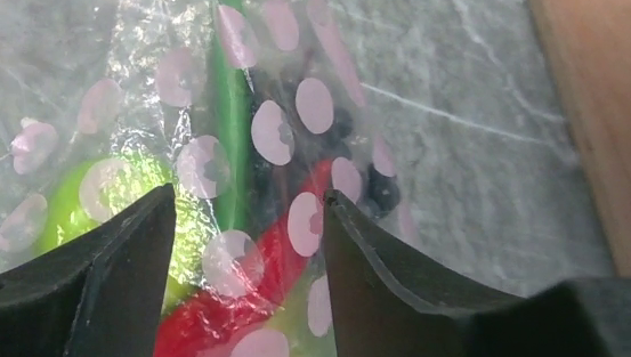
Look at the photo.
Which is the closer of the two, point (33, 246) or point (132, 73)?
point (33, 246)
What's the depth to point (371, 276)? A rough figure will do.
86 mm.
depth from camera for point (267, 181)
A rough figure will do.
Maybe 201 mm.
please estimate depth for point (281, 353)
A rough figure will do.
Around 209 mm.
